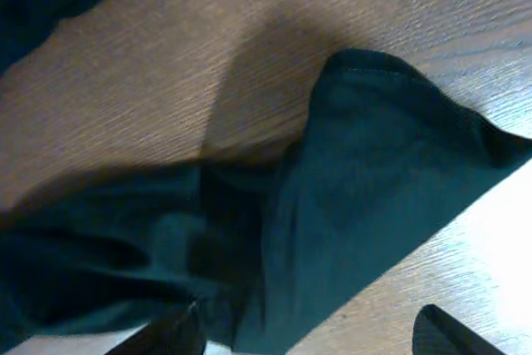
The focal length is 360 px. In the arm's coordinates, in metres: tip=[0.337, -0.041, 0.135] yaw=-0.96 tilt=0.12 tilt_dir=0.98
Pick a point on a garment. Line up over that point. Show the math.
Garment: at (357, 216)
Spot straight below the gripper: (317, 199)
Gap right in the image ~ 0.021 m
Gap up in the image ~ -0.009 m
Image right, in the arm's axes = (cos(yaw), sin(yaw)) = (cos(-0.96), sin(-0.96)) = (0.574, -0.819)
Image up, in the arm's axes = (-sin(yaw), cos(yaw)) = (0.819, 0.574)
Move = gap right * image right + gap up * image up = 0.021 * (0.574, -0.819) + (-0.009) * (0.819, 0.574) = (0.005, -0.022) m
Goal = tip + move = (0.337, -0.041) + (0.005, -0.022) = (0.342, -0.063) m
Distance to move = sqrt(0.005**2 + (-0.022)**2) = 0.023 m
Lined up to begin with (within 0.02 m)? 0.023 >= 0.02, so no
